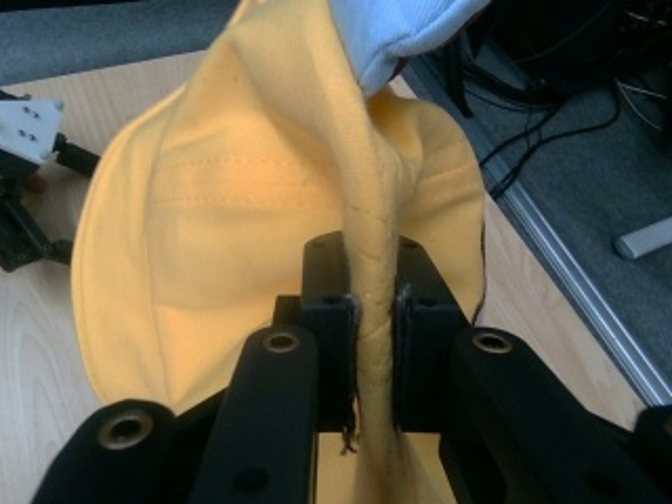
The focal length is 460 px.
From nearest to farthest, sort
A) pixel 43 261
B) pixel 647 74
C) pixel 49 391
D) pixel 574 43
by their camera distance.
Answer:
1. pixel 49 391
2. pixel 43 261
3. pixel 574 43
4. pixel 647 74

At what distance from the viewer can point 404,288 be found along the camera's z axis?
3.36 inches

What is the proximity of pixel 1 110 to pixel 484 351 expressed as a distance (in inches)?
13.68

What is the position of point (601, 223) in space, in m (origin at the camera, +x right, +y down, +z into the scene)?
(0.787, -0.084, 1.387)

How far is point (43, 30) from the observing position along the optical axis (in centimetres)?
122.7

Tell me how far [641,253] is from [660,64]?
0.89 m

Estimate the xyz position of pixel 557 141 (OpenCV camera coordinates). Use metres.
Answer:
(0.722, -0.360, 1.521)

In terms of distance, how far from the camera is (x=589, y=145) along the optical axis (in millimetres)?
1545

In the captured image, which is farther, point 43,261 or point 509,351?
point 43,261

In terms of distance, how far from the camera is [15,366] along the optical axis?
340 millimetres

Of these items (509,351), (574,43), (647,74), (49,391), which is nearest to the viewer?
(509,351)

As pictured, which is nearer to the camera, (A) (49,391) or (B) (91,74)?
(A) (49,391)

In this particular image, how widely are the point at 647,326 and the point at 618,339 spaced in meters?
0.11

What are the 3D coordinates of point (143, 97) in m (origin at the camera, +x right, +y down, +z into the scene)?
(-0.212, -0.170, 0.490)

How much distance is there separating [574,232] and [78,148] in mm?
1323

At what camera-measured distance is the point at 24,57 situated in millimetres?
1179

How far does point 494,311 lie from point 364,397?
399 mm

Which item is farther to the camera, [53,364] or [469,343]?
[53,364]

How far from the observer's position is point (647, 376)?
3.820 feet

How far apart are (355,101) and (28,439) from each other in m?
0.36

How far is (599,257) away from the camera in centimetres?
132.2

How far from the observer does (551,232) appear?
1326 millimetres

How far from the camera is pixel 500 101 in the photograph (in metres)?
1.56
